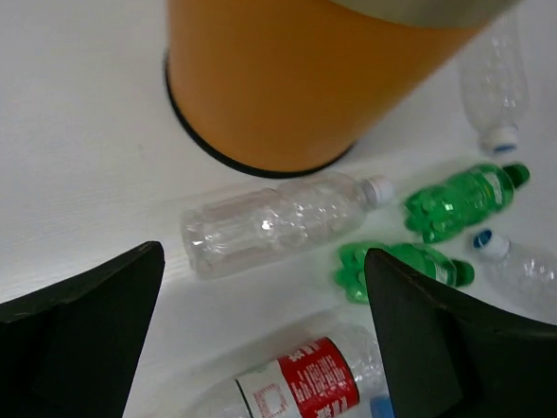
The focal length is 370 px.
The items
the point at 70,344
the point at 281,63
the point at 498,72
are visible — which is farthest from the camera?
the point at 498,72

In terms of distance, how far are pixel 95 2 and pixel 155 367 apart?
37.0cm

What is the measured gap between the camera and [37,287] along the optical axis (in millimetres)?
316

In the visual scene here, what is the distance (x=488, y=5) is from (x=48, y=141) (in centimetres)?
35.8

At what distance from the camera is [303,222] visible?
15.35 inches

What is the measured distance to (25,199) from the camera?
328mm

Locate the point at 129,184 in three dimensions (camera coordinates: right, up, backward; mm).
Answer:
(-143, 23, -354)

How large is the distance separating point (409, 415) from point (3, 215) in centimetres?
35.8

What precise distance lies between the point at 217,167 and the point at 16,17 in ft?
0.800

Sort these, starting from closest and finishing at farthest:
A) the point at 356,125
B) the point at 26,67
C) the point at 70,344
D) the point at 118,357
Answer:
the point at 70,344
the point at 118,357
the point at 356,125
the point at 26,67

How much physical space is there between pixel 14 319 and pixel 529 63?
655mm

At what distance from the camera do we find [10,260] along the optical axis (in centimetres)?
31.5

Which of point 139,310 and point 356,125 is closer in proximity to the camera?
point 139,310

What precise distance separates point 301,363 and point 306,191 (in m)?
0.171

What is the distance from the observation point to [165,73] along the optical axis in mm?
387

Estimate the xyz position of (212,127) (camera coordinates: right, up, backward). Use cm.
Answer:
(-6.2, 7.7, -34.9)

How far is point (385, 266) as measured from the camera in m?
0.120

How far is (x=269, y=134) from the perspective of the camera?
311mm

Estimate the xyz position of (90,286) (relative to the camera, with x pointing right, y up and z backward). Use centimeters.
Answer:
(-4.9, -2.0, -9.6)

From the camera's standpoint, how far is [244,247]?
36.9 centimetres

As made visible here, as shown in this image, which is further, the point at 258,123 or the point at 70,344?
the point at 258,123

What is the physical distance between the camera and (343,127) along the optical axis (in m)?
0.292
